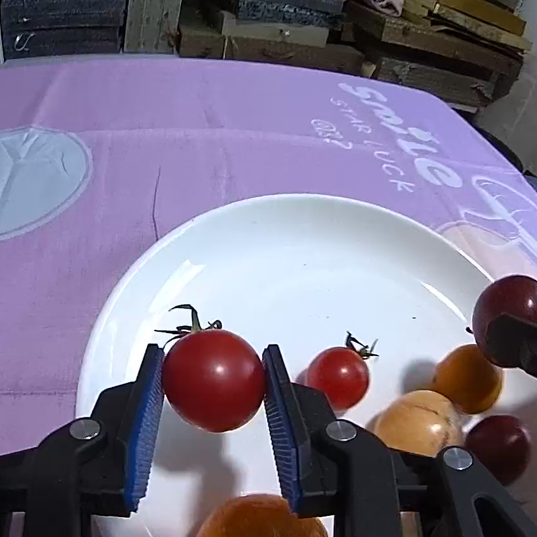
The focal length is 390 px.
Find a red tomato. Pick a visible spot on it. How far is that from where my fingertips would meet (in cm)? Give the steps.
Where the fingertips would meet: at (213, 358), depth ≈ 13.1 cm
Red tomato: at (213, 375), depth ≈ 10.7 cm
Ahead = object depth - fingertip depth = 10.7 - 13.1 = -2.4 cm
Right of the fingertips ≈ 0.0 cm
Down from the fingertips ≈ -0.1 cm
Distance = √(ahead² + right² + down²) = √((-2.4)² + 0.0² + (-0.1)²) = 2.4 cm
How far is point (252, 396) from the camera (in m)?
0.108
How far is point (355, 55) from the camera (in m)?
1.155
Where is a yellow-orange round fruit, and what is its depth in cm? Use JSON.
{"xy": [465, 375], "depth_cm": 16.2}
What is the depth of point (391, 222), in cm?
23.8
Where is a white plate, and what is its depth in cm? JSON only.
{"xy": [295, 272], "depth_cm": 23.2}
